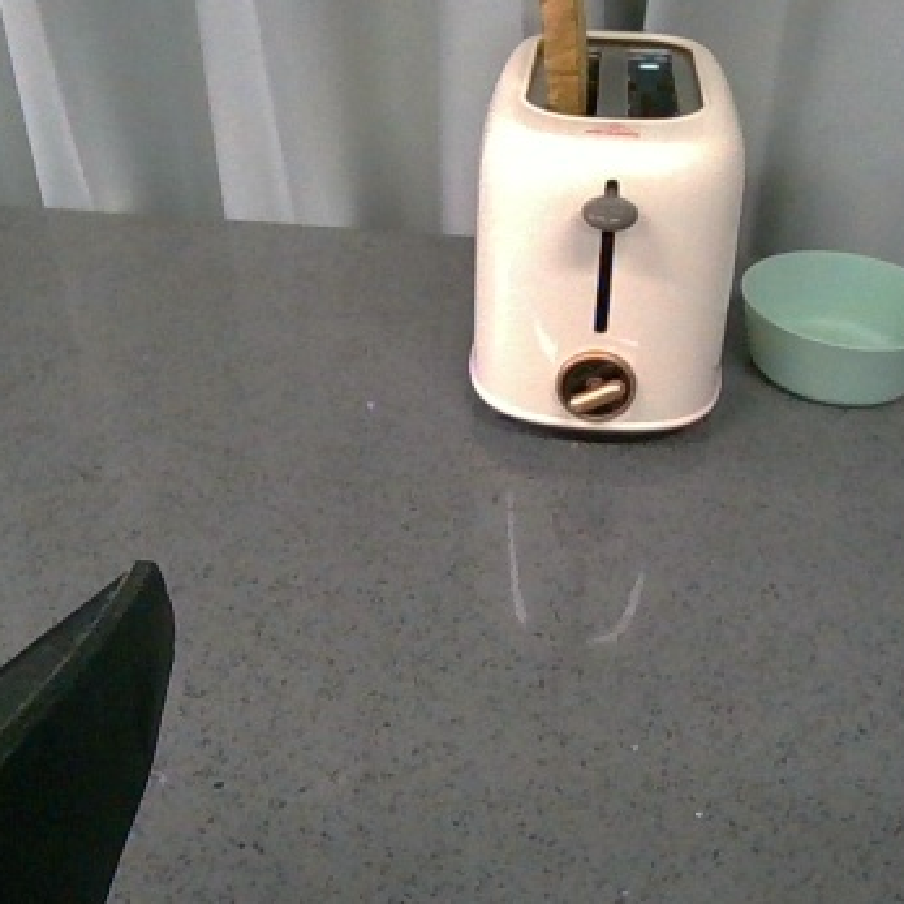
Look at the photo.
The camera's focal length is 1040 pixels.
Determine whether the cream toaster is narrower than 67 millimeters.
No
